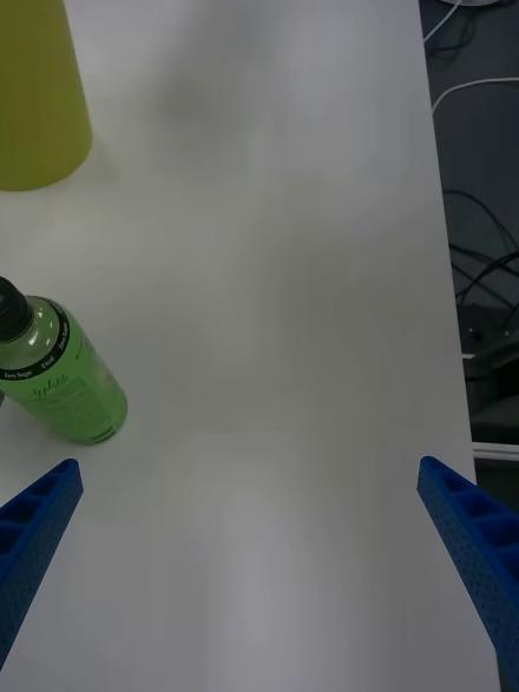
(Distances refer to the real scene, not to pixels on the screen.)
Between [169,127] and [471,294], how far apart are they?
3.934 ft

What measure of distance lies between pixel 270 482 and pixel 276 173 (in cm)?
35.9

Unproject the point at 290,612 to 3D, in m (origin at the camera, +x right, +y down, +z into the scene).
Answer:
(0.024, 0.208, 0.363)

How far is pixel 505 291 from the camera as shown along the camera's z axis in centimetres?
148.1

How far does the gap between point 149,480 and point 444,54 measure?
2.315m

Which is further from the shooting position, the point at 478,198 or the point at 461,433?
the point at 478,198

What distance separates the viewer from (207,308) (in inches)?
18.61

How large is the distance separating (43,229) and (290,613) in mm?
456

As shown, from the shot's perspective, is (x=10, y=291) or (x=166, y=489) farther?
(x=166, y=489)

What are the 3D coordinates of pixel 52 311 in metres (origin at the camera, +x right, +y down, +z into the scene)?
(-0.124, -0.021, 0.275)

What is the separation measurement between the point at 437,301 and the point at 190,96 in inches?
16.44

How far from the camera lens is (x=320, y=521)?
0.391 metres

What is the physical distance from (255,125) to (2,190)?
1.038 ft

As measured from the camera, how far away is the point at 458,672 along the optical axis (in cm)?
34.9

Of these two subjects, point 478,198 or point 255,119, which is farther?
point 478,198

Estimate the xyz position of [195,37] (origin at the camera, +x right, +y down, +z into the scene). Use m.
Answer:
(-0.094, -0.452, 0.664)

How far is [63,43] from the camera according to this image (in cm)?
44.0

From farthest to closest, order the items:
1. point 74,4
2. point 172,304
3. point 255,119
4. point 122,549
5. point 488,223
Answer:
point 488,223 > point 74,4 > point 255,119 > point 172,304 > point 122,549

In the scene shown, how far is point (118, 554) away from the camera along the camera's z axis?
0.375 metres

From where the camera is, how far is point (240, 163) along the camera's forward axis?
56.0 cm

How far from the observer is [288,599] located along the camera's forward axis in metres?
0.366

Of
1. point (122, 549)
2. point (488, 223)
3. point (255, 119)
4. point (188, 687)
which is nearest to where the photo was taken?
point (188, 687)

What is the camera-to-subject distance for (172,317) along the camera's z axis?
467mm
